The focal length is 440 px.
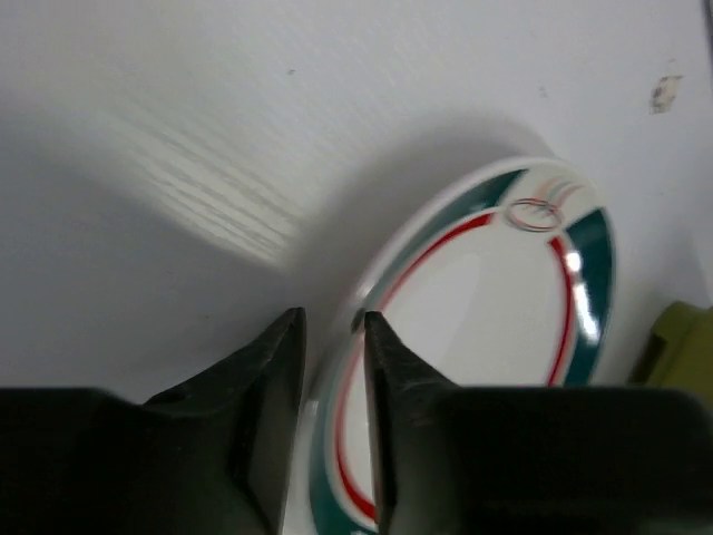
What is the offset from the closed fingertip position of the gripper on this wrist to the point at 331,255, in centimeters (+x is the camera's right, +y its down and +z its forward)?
(0.0, -2.2, 0.4)

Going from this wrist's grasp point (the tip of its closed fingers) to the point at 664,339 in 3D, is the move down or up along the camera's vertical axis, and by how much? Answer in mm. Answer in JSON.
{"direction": "down", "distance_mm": 38}

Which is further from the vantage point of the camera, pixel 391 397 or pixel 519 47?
pixel 519 47

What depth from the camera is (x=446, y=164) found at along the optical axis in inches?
6.75

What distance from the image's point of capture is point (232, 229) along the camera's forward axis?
0.427 feet

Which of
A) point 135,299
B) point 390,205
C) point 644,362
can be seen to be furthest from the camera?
point 644,362

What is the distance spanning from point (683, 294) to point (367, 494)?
34.8 centimetres

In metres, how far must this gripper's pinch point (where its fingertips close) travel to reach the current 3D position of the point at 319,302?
0.009

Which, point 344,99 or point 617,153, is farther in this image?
point 617,153

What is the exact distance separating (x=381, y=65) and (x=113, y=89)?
0.082 m

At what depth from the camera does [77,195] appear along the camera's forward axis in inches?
4.15

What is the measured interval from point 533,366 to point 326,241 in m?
0.164

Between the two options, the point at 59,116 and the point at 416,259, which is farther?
the point at 416,259

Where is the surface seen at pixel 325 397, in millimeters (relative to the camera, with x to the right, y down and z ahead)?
(-8, 46, 161)

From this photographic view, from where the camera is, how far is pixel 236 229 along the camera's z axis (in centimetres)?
13.1

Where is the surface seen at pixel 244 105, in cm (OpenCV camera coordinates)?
(-2.9, -4.7, 12.2)

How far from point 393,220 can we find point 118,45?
100mm

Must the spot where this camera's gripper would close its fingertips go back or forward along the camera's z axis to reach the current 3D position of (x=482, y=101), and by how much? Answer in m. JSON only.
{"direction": "forward", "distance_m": 0.025}

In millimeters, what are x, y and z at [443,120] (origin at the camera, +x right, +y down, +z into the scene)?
(36, -57, 165)

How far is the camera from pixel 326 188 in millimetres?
145

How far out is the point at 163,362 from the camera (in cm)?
12.9

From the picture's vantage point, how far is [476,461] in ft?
0.103

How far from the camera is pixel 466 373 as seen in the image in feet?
0.708

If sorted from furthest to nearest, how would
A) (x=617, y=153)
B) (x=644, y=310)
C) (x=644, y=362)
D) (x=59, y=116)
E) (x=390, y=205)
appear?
(x=644, y=362)
(x=644, y=310)
(x=617, y=153)
(x=390, y=205)
(x=59, y=116)

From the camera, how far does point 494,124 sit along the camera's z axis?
0.181m

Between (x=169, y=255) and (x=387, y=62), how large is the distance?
93 mm

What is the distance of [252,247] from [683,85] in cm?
29.2
